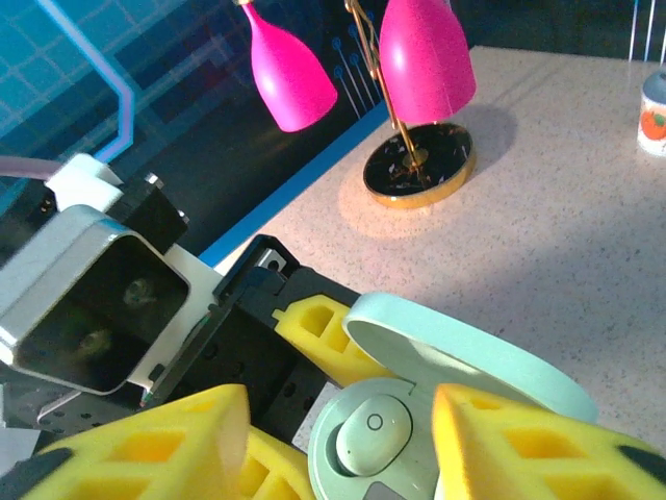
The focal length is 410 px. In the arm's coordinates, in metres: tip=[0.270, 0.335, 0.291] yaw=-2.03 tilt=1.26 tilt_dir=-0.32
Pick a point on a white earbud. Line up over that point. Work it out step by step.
White earbud: pixel (376, 432)
Where the gripper would land: (365, 429)
Gap right in the picture ≈ 0.002 m
Gap up in the picture ≈ -0.001 m
Picture right, in the arm's axes = (cos(yaw), sin(yaw)) = (cos(-2.03), sin(-2.03)) = (-0.443, -0.896)
Picture up, in the arm's axes = (-sin(yaw), cos(yaw)) = (0.896, -0.443)
Move = gap right * picture right + gap up * picture up = 0.002 * (-0.443, -0.896) + (-0.001) * (0.896, -0.443) = (-0.002, -0.001) m
Target = tip + move = (0.270, 0.335) + (-0.002, -0.001) = (0.268, 0.334) m
Length of the move = sqrt((-0.002)^2 + (-0.001)^2) = 0.002 m
Lined up before moving (within 0.02 m)? 0.002 < 0.02, so yes
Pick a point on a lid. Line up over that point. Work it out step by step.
Lid: pixel (380, 317)
Where the gripper would land: (365, 429)
Gap right in the picture ≈ 0.014 m
Gap up in the picture ≈ 0.014 m
Picture right, in the arm's axes = (cos(yaw), sin(yaw)) = (cos(-2.03), sin(-2.03)) = (-0.443, -0.896)
Picture up, in the arm's axes = (-sin(yaw), cos(yaw)) = (0.896, -0.443)
Move = gap right * picture right + gap up * picture up = 0.014 * (-0.443, -0.896) + 0.014 * (0.896, -0.443) = (0.006, -0.019) m
Target = tip + move = (0.270, 0.335) + (0.006, -0.019) = (0.276, 0.316) m
Length of the move = sqrt(0.006^2 + (-0.019)^2) = 0.01992 m
Lined up before moving (within 0.02 m)? 0.01992 < 0.02, so yes
